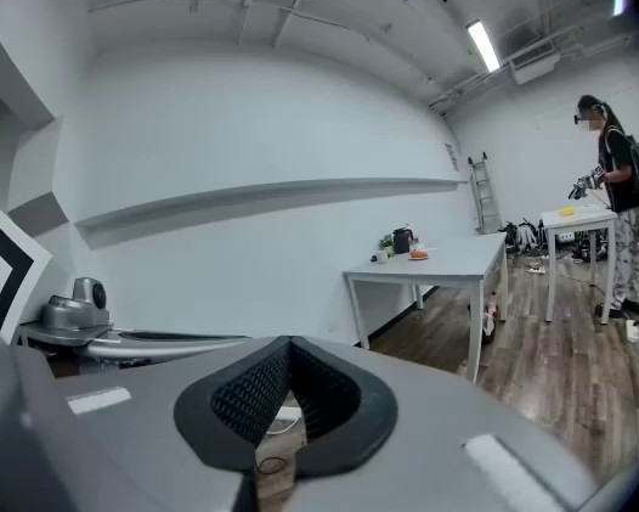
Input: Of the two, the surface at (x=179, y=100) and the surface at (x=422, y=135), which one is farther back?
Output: The surface at (x=422, y=135).
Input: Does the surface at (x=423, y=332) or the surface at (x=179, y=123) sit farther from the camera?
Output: The surface at (x=423, y=332).
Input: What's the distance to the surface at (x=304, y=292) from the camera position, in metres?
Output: 1.35 metres.
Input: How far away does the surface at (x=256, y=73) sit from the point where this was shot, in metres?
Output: 1.08 metres.
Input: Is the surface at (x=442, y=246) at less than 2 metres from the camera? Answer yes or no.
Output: Yes.
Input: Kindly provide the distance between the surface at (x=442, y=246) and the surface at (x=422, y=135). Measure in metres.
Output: 1.98 metres.
